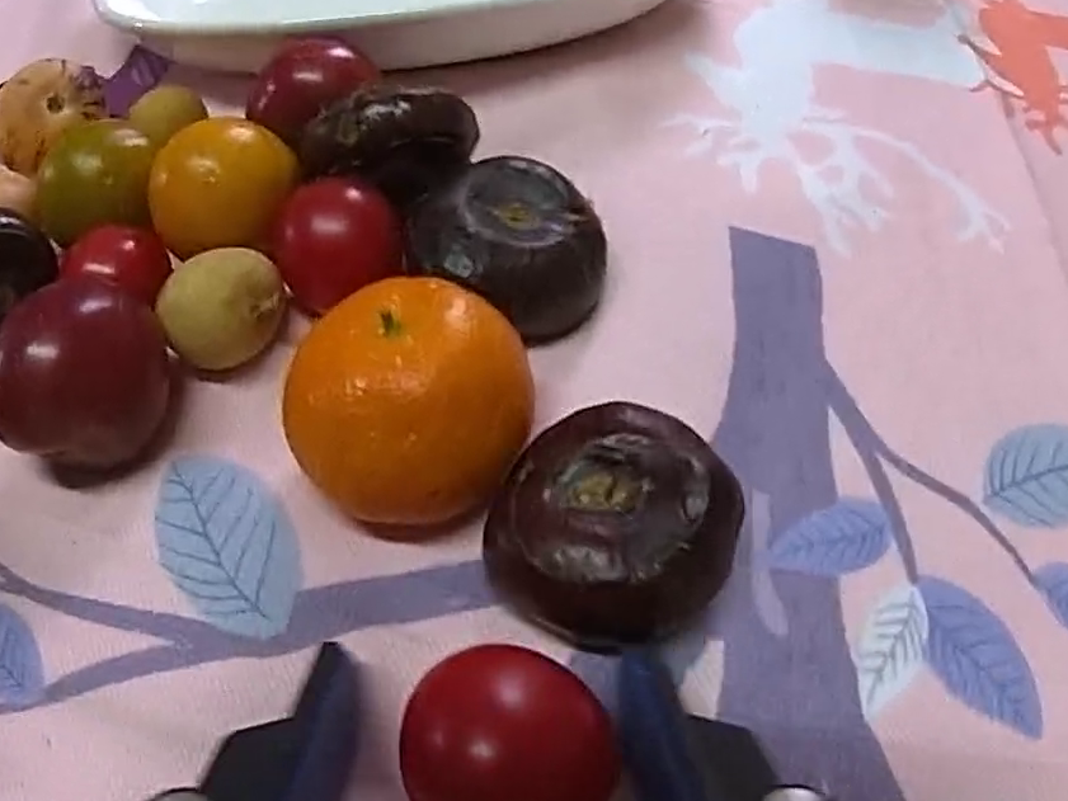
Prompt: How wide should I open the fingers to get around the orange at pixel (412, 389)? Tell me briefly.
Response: For the orange at pixel (412, 389), the width is 4.2 cm.

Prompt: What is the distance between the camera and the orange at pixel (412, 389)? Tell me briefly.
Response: The orange at pixel (412, 389) lies at roughly 12.4 cm from the camera.

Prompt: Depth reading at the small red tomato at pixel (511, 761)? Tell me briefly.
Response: Measured from the camera, the small red tomato at pixel (511, 761) is 9.5 cm away.

